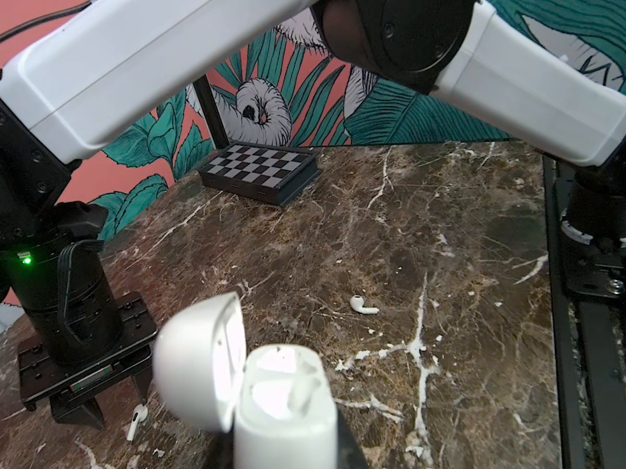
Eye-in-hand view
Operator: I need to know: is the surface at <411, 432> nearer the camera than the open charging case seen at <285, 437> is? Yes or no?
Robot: No
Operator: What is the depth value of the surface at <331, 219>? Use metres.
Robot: 0.551 metres
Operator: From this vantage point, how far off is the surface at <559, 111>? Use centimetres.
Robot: 28.2 centimetres
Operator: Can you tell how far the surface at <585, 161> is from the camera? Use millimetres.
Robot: 321 millimetres
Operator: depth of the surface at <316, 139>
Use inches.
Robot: 33.6 inches
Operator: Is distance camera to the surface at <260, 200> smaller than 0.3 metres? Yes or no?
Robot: No
